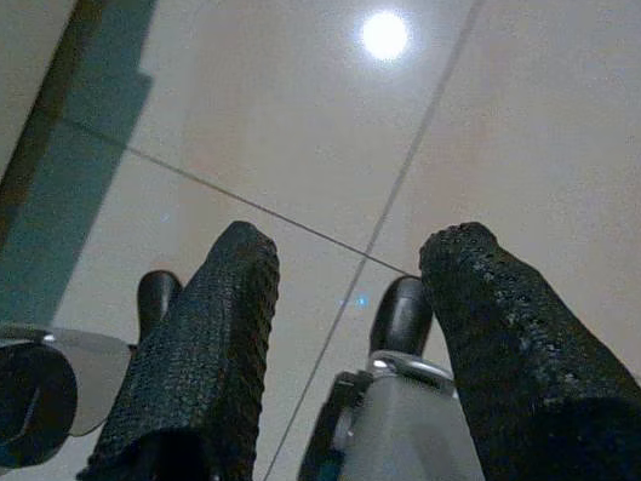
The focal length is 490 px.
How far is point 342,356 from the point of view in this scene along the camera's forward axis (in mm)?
642

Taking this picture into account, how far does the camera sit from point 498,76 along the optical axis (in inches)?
24.18

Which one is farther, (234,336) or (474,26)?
(474,26)

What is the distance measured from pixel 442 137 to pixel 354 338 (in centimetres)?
28.4

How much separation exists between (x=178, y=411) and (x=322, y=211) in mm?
597

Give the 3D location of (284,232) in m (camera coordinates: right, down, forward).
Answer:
(-0.050, -0.011, 0.659)

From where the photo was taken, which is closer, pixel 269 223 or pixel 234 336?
pixel 234 336

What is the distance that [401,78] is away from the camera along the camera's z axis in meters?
0.635

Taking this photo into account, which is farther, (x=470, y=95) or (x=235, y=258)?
(x=470, y=95)

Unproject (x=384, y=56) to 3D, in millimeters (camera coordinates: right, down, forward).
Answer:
(84, -243, 635)

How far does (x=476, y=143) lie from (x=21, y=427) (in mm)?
553

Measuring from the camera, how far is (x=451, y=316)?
9.2cm

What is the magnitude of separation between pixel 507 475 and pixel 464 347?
2.1 cm

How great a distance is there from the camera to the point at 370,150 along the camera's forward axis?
643 millimetres

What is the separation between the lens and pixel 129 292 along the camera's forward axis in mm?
697

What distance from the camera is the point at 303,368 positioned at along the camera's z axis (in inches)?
25.79

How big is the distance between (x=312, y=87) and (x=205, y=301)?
618 mm

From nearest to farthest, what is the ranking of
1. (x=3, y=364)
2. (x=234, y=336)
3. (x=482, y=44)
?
(x=234, y=336) < (x=3, y=364) < (x=482, y=44)

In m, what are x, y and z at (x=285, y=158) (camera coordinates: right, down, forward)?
(-0.048, -0.111, 0.659)

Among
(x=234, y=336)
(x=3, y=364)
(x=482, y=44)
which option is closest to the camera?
(x=234, y=336)

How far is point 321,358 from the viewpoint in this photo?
649 mm

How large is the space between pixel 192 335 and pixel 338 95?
2.026 ft

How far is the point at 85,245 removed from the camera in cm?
70.8
